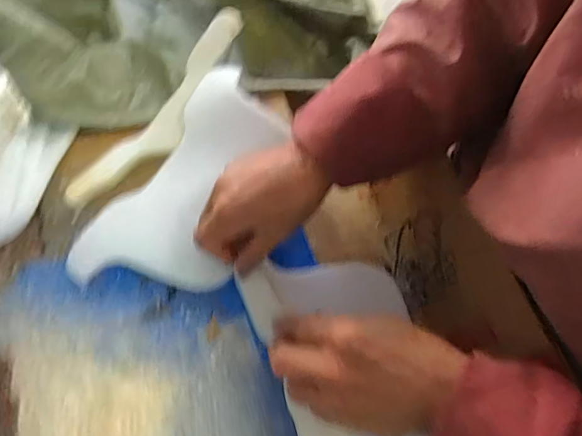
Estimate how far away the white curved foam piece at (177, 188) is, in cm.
43.6
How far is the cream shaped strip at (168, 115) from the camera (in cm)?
47.1
